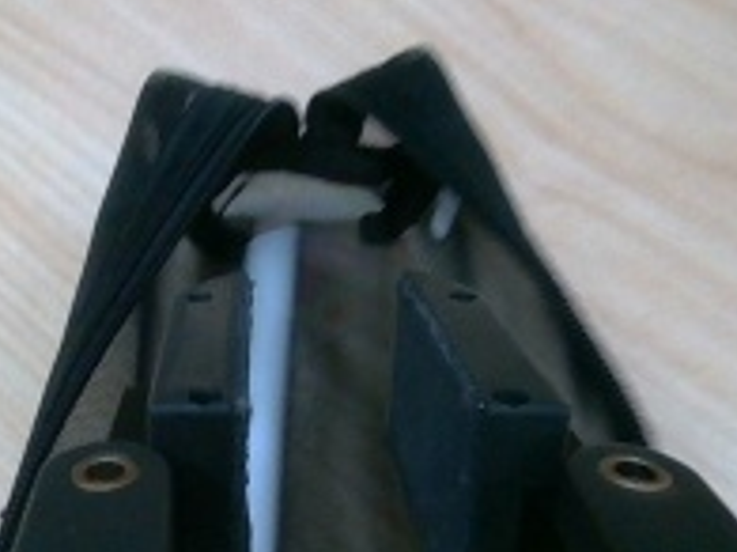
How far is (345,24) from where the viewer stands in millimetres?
254

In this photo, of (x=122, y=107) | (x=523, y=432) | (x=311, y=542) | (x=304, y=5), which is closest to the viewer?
(x=523, y=432)

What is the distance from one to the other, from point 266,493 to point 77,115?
12.4cm

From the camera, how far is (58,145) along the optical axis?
22.5cm

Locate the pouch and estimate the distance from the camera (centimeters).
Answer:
(130, 255), 13.3 centimeters

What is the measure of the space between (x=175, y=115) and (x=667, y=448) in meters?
0.136

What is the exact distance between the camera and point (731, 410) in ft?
0.684

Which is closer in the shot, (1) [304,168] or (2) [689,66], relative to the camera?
(1) [304,168]

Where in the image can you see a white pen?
(255, 425)

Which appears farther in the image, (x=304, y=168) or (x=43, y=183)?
(x=43, y=183)

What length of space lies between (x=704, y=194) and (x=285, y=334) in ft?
0.397

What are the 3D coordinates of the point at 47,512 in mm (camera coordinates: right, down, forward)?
(-27, 20, 64)

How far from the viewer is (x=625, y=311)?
21.8cm

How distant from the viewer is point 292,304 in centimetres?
20.3

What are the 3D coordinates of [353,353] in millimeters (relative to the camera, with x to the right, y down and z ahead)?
(-4, 19, 205)

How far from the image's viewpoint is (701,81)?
256 millimetres

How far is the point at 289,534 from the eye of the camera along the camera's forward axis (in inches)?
7.17

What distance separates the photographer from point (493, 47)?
255mm

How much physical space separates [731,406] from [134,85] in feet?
0.589
